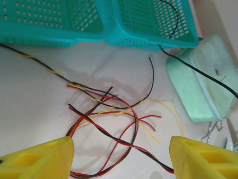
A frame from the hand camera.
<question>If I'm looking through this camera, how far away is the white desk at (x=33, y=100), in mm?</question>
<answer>246 mm</answer>
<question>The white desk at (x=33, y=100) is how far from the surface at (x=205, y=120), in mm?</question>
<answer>448 mm</answer>
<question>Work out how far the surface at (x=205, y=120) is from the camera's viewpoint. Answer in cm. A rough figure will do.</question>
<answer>43 cm</answer>
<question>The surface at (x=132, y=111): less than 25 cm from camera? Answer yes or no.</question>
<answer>no</answer>
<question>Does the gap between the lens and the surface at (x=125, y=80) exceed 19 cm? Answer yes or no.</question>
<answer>yes</answer>
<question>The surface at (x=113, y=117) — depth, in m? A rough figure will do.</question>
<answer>0.32 m</answer>
